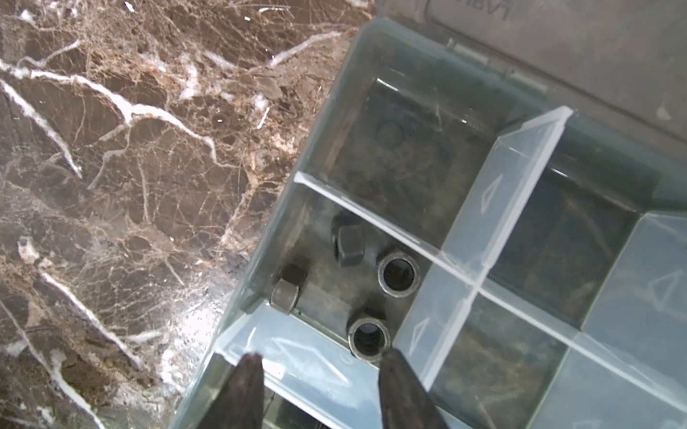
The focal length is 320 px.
Please tell me the depth of the surface at (278, 294) as seen from the camera.
Options: 11 cm | 16 cm
=> 16 cm
I'd like the distance from the camera to the divider @ (310, 363).
Options: 7 cm | 10 cm | 21 cm | 14 cm
=> 14 cm
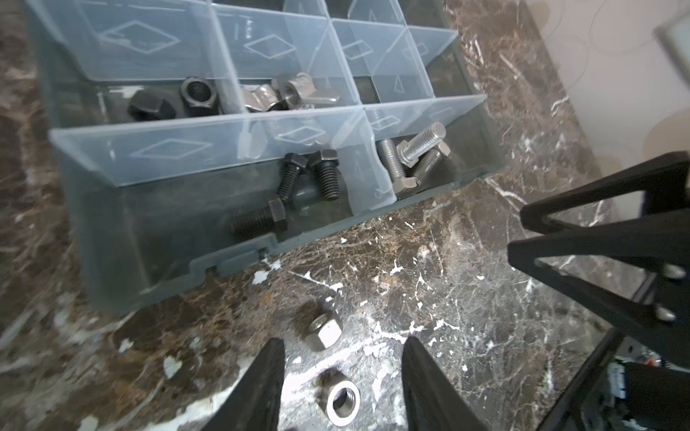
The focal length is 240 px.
Please tell me the depth of the nut @ (343, 401) as seen from the camera.
Options: 8 cm | 17 cm | 70 cm | 34 cm
=> 17 cm
I'd like the distance from the camera to the surface at (593, 192).
Options: 15 cm | 7 cm
=> 15 cm
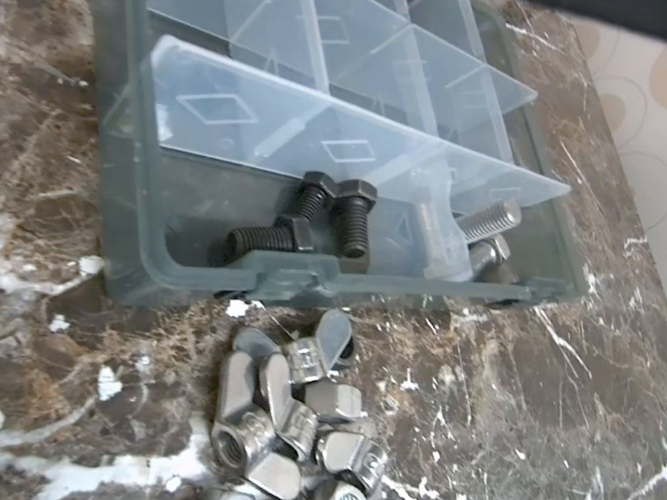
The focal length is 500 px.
Please tell me the depth of the nuts @ (296, 426) as seen from the camera.
Options: 5 cm | 19 cm | 9 cm | 40 cm
=> 19 cm
I'd like the distance from the camera to the surface at (613, 476).
Options: 42 cm | 85 cm
=> 42 cm
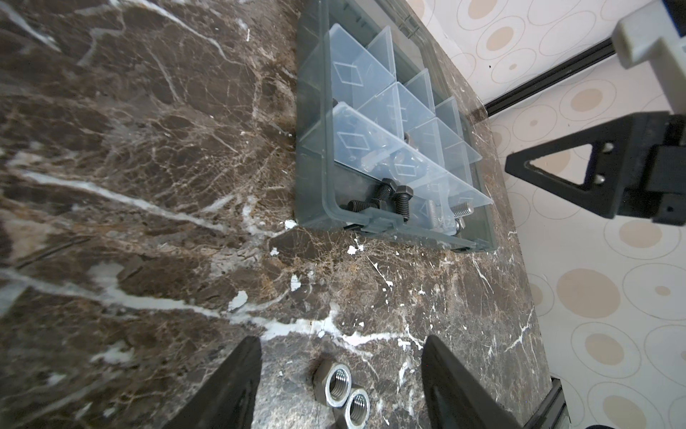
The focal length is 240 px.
Please tell me the depth of the marble table @ (148, 186) as seen from the camera.
Options: 6 cm | 13 cm | 25 cm | 50 cm
=> 13 cm
I'd like the distance from the camera to the surface at (71, 174).
Options: 8 cm | 11 cm
=> 11 cm
